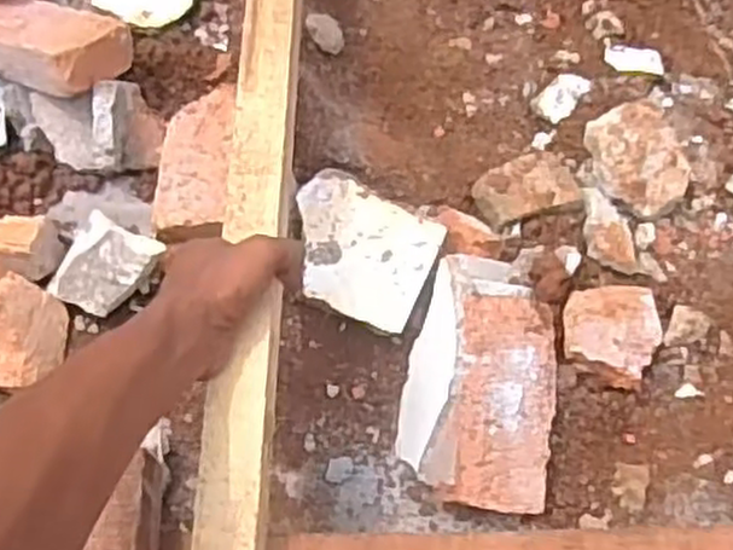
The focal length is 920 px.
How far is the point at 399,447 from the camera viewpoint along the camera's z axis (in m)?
0.772

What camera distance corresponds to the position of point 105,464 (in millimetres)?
444

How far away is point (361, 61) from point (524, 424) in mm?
377

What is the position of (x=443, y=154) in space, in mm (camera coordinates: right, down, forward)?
(70, -110, 837)

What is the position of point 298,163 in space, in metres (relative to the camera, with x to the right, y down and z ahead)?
(-0.059, -0.097, 0.795)

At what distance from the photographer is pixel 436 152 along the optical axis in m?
0.837

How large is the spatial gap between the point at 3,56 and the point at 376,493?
1.596 ft

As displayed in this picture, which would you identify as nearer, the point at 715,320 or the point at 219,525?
the point at 219,525

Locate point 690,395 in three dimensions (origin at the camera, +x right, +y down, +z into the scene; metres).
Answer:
(0.270, 0.101, 0.781)

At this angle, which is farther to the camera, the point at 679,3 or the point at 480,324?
the point at 679,3

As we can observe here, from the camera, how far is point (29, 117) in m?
0.807

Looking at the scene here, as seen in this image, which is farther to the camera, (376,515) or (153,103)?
(153,103)

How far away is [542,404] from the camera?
0.728 m

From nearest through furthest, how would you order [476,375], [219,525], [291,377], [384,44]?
[219,525], [476,375], [291,377], [384,44]

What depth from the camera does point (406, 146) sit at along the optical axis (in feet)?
2.737

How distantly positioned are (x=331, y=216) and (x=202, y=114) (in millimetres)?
142

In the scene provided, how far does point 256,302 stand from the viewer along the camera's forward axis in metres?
0.593

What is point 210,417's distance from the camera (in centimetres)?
57.5

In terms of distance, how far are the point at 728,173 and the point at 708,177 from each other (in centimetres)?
2.5

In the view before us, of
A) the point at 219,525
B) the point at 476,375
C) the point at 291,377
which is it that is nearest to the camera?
the point at 219,525

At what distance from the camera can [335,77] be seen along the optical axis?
2.807 ft

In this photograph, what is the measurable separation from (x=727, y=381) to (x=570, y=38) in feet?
1.168

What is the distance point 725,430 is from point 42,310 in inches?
22.79
